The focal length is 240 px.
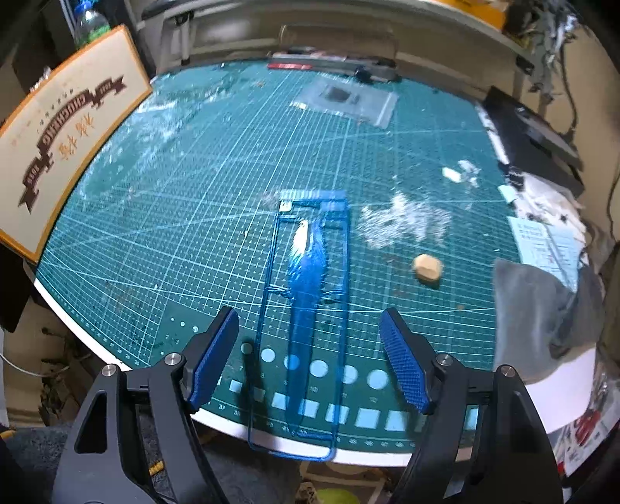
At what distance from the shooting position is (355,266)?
15.3 centimetres

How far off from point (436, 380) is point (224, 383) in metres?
0.114

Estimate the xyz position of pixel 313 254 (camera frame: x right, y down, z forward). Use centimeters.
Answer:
(0.2, 0.1, 15.2)

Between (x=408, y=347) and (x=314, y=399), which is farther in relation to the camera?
(x=314, y=399)

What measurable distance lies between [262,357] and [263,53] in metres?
0.426

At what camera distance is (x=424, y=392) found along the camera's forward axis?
0.210ft

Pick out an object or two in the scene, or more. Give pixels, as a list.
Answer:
- green gridded cutting mat (174,216)
- grey cloth (543,310)

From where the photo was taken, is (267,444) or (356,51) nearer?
(267,444)

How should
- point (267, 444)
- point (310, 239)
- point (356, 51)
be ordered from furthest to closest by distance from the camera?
point (356, 51), point (310, 239), point (267, 444)

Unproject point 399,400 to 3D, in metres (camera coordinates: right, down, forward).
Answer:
(0.054, 0.089, 0.117)

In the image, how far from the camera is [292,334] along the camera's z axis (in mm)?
135

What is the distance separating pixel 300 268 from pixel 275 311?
0.031m

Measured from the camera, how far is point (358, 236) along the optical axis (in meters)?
0.163

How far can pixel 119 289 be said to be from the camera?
0.143 m

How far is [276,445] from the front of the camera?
0.106m

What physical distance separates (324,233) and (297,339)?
71mm

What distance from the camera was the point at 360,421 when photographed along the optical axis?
113 millimetres

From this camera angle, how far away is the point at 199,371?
0.069 meters
